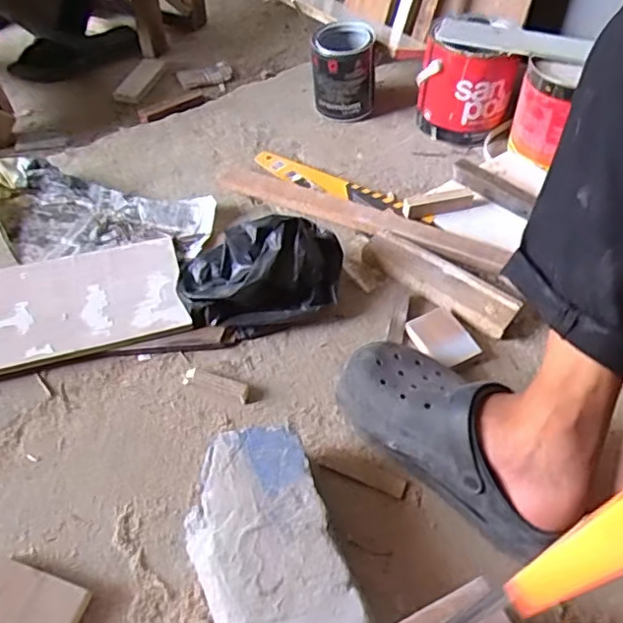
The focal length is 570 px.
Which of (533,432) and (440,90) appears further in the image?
(440,90)

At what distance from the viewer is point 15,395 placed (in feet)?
2.076

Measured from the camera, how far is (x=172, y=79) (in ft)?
3.659

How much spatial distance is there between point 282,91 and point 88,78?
1.349 feet

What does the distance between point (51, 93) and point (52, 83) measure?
4.8cm

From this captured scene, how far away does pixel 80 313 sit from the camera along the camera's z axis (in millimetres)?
679

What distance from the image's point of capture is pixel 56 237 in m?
0.791

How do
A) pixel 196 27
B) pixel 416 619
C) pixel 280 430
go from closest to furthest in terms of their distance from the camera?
pixel 416 619 → pixel 280 430 → pixel 196 27

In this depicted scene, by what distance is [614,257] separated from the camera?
46.5 cm

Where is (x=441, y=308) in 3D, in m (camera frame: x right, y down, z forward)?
(0.165, -0.004, 0.717)

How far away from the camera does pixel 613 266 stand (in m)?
0.465

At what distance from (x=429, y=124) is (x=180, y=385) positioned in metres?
0.630

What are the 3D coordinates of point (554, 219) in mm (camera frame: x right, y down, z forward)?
(235, -88, 545)

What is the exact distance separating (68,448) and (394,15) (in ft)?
3.220

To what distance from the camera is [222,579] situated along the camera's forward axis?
45.1 cm

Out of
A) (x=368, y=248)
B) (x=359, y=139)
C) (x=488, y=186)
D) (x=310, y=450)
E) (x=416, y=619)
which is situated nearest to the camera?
(x=416, y=619)

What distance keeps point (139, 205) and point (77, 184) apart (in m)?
0.091

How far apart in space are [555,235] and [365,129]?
55.2 cm

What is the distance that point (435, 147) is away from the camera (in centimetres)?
96.5

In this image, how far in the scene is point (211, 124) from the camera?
3.218ft

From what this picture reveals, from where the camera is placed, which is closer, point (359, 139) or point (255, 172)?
point (255, 172)

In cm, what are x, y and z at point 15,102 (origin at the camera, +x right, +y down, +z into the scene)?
(-55.5, -39.1, 105.4)

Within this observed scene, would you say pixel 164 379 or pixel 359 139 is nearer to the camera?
pixel 164 379
